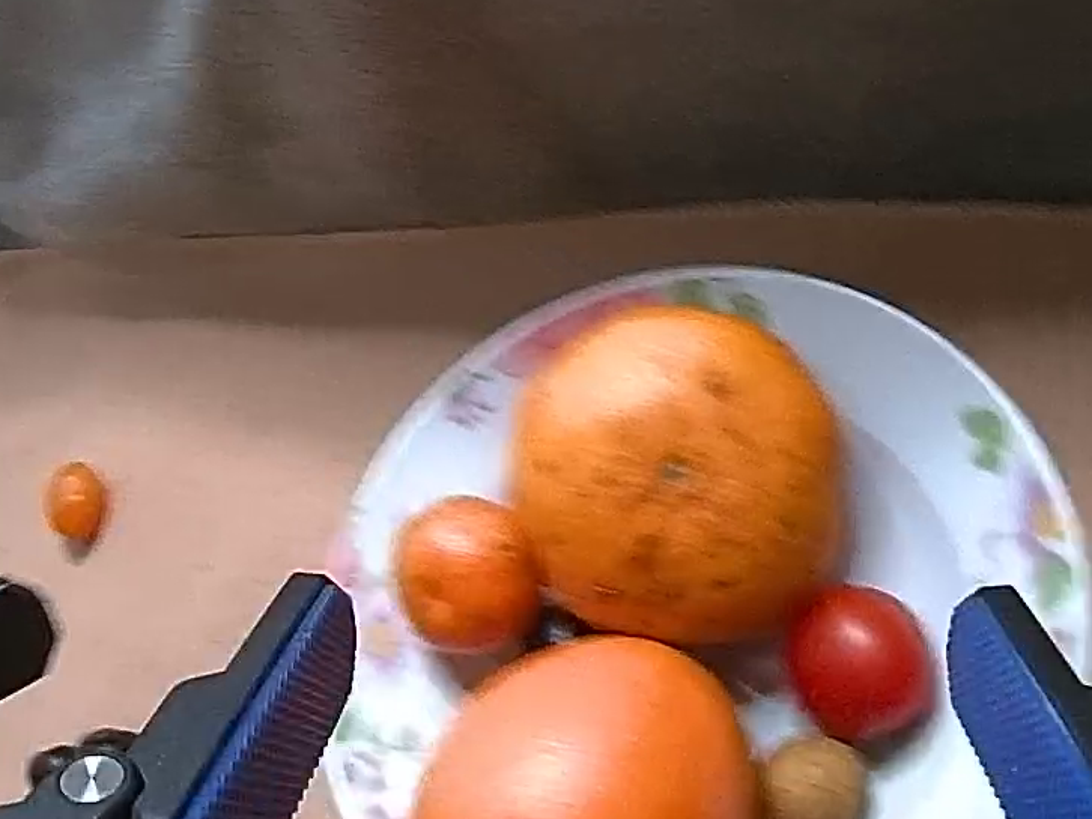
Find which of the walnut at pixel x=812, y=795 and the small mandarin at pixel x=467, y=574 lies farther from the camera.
The more distant is the small mandarin.
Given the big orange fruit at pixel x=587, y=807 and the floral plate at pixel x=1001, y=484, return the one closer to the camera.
the big orange fruit
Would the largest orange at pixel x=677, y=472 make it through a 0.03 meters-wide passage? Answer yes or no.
No.
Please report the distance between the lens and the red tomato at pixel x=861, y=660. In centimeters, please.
The camera is 17.4 centimeters from the red tomato at pixel x=861, y=660.
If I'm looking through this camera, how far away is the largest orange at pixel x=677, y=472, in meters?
Close to 0.173 meters.
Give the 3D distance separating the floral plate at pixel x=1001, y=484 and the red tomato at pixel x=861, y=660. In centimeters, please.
That's roughly 4.7 centimeters.
